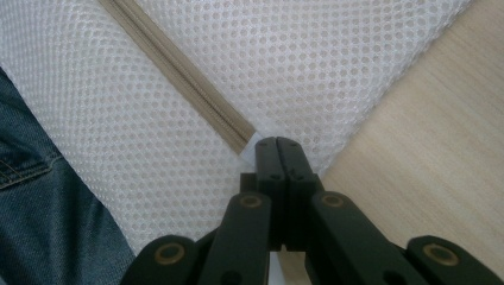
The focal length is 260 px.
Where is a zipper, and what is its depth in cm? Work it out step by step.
Position in the image: (178, 71)
Edges: (172, 85), (193, 65)
Size in pixels = sqrt((193 - 172)**2 + (85 - 65)**2) = 29 px
Physical size ~ 1.1 cm
Distance = focal length * physical size / size in pixels = 260 * 1.1 / 29 = 9.9 cm
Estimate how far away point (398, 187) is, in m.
0.104
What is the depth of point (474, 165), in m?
0.099
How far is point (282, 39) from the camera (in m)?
0.094
